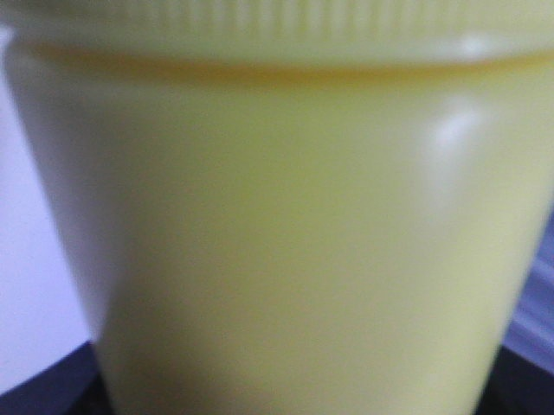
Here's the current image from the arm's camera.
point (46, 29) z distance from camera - 124 mm
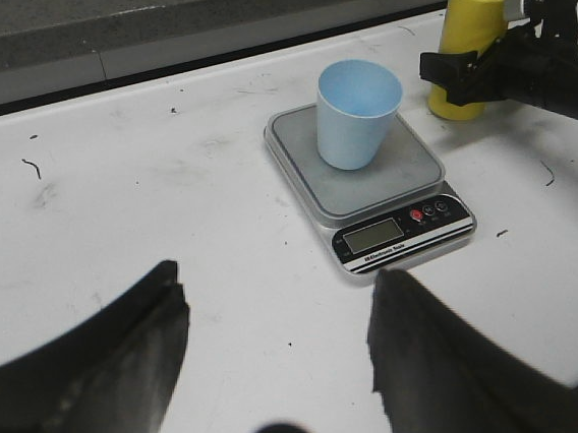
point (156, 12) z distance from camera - 520 mm
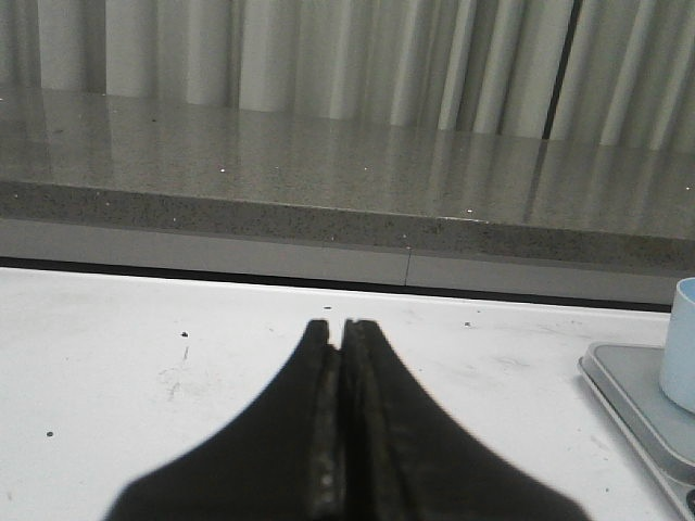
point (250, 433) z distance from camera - 72 mm
